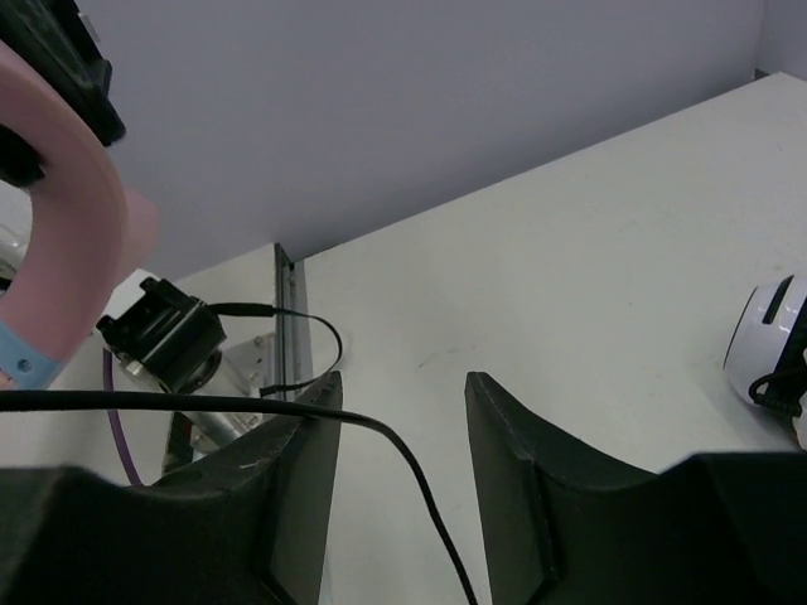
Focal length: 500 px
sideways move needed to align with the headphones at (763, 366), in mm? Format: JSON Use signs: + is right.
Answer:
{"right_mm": 229}
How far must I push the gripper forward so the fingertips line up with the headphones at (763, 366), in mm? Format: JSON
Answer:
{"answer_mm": 97}
